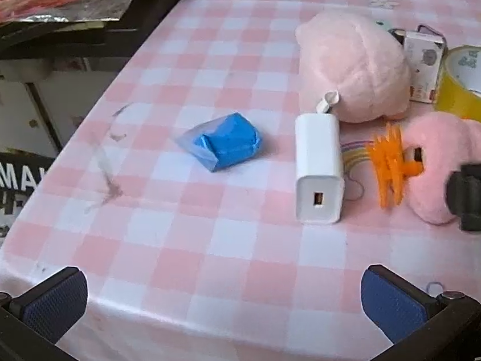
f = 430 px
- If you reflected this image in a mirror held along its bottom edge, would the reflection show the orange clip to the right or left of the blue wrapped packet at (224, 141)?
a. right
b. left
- a
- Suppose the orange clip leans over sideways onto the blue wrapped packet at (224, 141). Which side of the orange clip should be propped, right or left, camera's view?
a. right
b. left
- b
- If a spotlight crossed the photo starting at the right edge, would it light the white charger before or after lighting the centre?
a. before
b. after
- a
